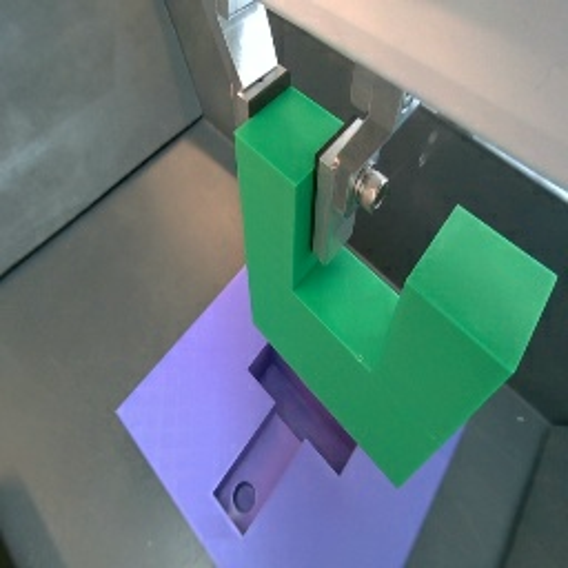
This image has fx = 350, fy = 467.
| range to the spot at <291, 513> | 10.5 in |
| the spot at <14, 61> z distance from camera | 16.2 in |
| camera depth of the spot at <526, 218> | 11.6 in |
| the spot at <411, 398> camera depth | 5.0 in |
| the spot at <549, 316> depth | 12.1 in |
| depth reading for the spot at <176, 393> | 11.9 in |
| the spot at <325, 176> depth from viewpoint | 4.6 in |
